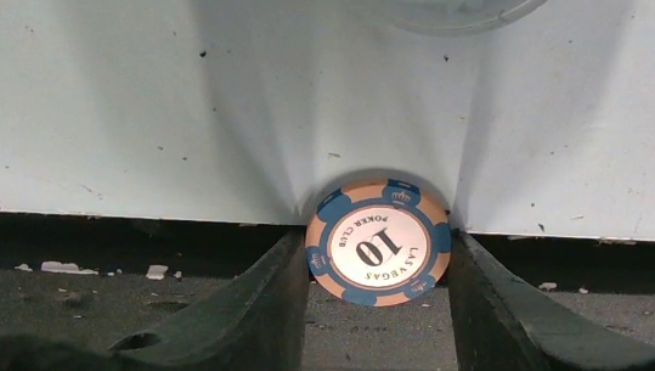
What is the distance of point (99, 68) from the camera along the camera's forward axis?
123 millimetres

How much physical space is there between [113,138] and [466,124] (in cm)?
8.6

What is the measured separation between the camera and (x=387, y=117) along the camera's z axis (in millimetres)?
124

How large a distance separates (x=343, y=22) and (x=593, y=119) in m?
0.06

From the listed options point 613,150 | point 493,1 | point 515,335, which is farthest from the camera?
point 613,150

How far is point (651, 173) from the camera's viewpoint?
0.13 m

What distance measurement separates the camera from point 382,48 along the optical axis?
4.54 inches

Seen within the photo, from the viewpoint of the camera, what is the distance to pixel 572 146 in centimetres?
12.5

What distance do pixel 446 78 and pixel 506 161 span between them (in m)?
0.03

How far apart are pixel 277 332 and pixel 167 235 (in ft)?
0.20

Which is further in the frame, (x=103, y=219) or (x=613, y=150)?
(x=103, y=219)

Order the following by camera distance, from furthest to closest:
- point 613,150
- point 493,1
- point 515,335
1. point 613,150
2. point 493,1
3. point 515,335

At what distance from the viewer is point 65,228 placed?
5.98 inches

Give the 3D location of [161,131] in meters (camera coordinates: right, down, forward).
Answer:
(-0.040, -0.013, 0.131)

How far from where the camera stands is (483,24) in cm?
10.5

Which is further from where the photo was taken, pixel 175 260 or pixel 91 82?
pixel 175 260

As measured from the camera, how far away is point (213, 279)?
6.04 inches

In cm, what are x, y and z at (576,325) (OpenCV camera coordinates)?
(4.0, 2.3, 8.0)

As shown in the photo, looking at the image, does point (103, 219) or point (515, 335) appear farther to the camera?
point (103, 219)

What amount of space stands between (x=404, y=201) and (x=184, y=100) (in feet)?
0.19

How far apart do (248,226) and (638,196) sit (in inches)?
4.18

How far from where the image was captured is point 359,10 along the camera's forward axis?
111 millimetres

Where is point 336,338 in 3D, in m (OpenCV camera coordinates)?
(0.003, 0.048, 0.165)
